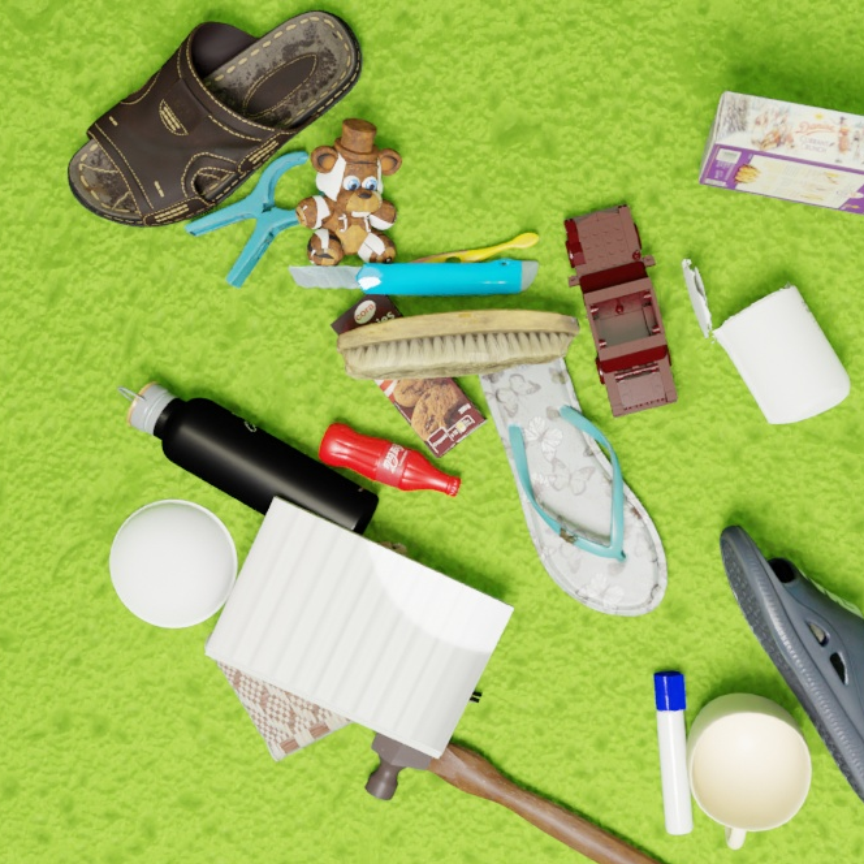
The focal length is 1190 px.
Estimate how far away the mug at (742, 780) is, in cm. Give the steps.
Opposite edges: (737, 693), (737, 849)
True size across the view ≈ 12.6 cm
Size in the image = 849 - 693 = 156 px
Depth = focal length · true size / size in the image = 1190 · 12.6 / 156 = 96.1 cm
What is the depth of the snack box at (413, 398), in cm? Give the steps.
Opposite edges: (352, 305), (461, 441)
True size across the view ≈ 14.5 cm
Size in the image = √((461 - 352)² + (441 - 305)²) = 174 px
Depth = focal length · true size / size in the image = 1190 · 14.5 / 174 = 99.2 cm
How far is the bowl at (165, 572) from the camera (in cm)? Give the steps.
Opposite edges: (108, 564), (238, 564)
True size across the view ≈ 10.9 cm
Size in the image = 238 - 108 = 130 px
Depth = focal length · true size / size in the image = 1190 · 10.9 / 130 = 99.8 cm
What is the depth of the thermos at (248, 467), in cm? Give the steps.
Opposite edges: (120, 391), (365, 531)
True size across the view ≈ 23.4 cm
Size in the image = √((365 - 120)² + (531 - 391)²) = 282 px
Depth = focal length · true size / size in the image = 1190 · 23.4 / 282 = 98.7 cm
